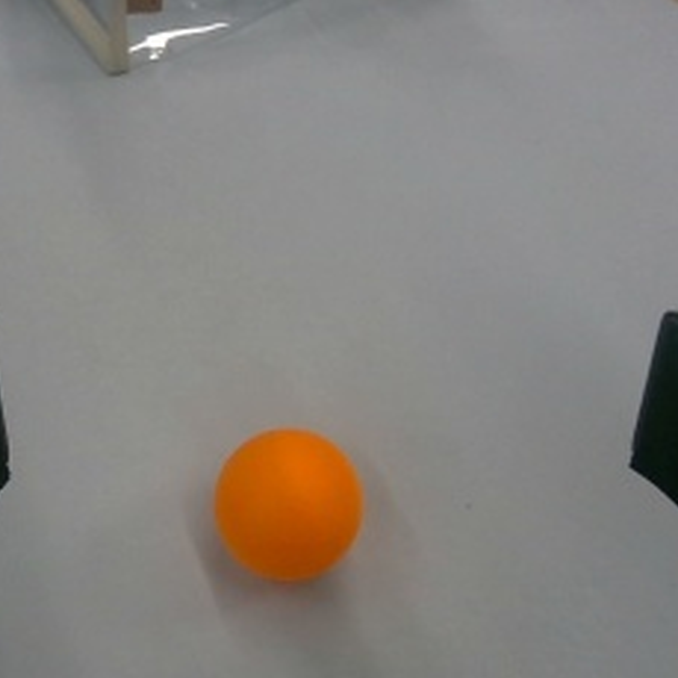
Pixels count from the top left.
What's the grasp width for the smooth orange ball, in millimeters? Use a full sentence.
The smooth orange ball measures 38 mm across.

How far away from the viewer does the smooth orange ball sit, in millimeters? Use a full sentence.
The z-distance from the camera to the smooth orange ball is 161 mm.

